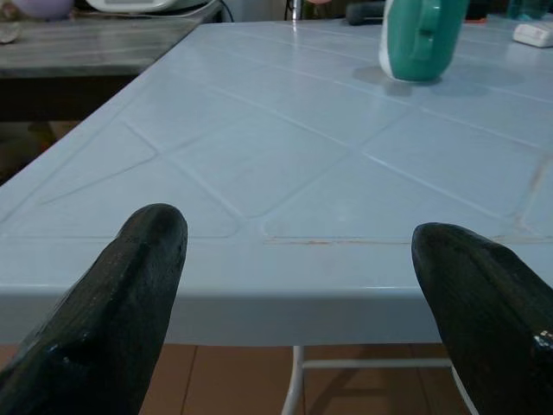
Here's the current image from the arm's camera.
Question: What's the camera's distance to pixel column 477, row 276?
Answer: I'd estimate 7.3cm.

Question: What's the camera's distance to pixel column 244, row 67?
Answer: I'd estimate 46.7cm.

Question: What's the camera's distance to pixel column 261, row 119?
Answer: I'd estimate 32.2cm.

Question: What's the camera's distance to pixel column 361, row 183?
Answer: I'd estimate 23.1cm.

Question: What's the camera's distance to pixel column 284, row 218?
Answer: I'd estimate 20.4cm.

Question: What's the camera's distance to pixel column 355, row 186?
Answer: I'd estimate 22.9cm.

